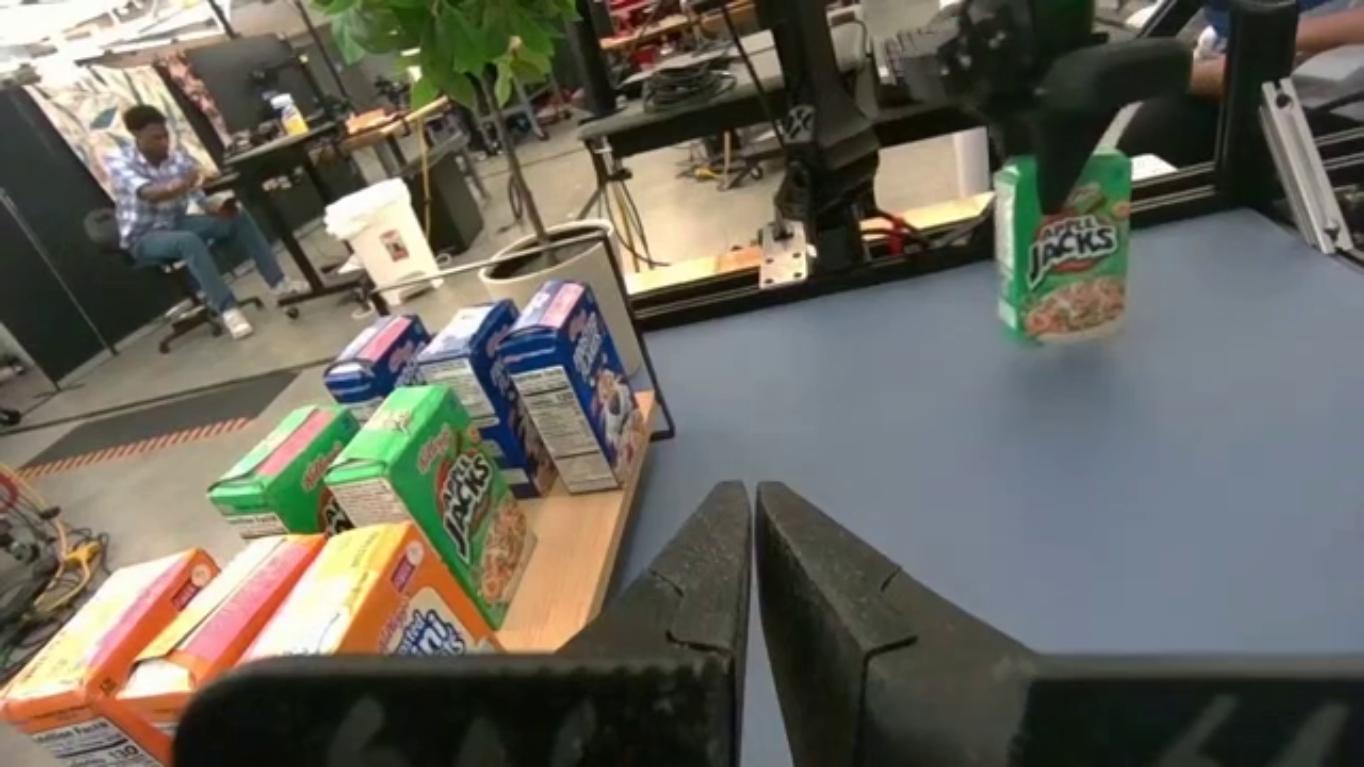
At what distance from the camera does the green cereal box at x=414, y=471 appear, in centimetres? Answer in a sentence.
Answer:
The green cereal box at x=414, y=471 is at a depth of 34.0 centimetres.
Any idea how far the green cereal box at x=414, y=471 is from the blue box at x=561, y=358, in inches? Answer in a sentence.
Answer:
As the crow flies, the green cereal box at x=414, y=471 to the blue box at x=561, y=358 is 4.2 inches.
